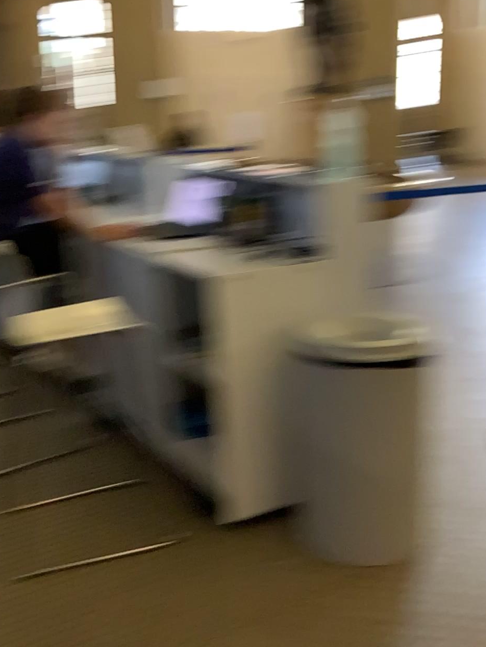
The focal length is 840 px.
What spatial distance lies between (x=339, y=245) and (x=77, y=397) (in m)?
1.73

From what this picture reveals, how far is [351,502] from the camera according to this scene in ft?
8.67

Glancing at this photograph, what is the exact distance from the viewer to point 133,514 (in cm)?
305

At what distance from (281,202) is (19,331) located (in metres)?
1.38

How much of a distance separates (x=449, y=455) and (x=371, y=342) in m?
1.06

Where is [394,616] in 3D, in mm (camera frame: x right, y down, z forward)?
(436, 839, 2426)

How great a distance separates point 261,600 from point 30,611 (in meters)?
0.67

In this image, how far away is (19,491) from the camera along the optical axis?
324 cm

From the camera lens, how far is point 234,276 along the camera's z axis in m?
2.81

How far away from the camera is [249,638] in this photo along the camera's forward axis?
2.34 m

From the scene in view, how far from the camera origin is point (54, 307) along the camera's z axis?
2924 mm

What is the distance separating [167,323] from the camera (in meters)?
3.38

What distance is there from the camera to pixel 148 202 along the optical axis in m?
4.33

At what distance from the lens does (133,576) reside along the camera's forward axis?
2.65 metres

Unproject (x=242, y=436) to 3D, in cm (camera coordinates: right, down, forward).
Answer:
(0, 38, 284)

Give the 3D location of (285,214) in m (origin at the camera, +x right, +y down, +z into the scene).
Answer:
(0.18, -0.46, 3.51)
